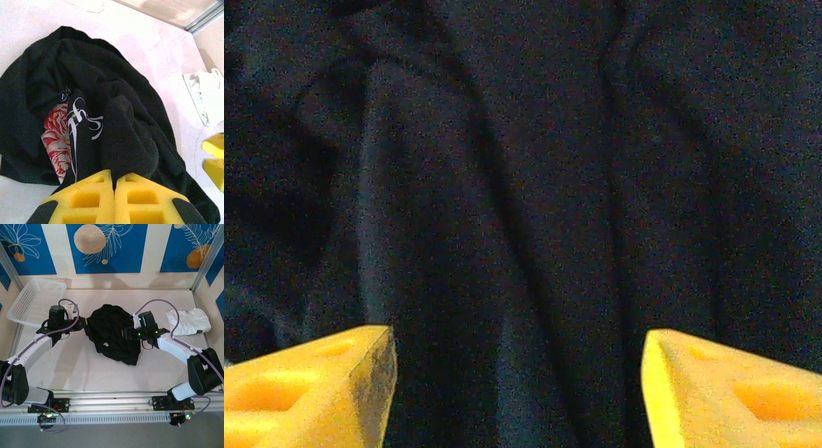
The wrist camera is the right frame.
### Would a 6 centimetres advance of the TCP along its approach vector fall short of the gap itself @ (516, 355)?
nope

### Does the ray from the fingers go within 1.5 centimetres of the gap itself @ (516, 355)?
nope

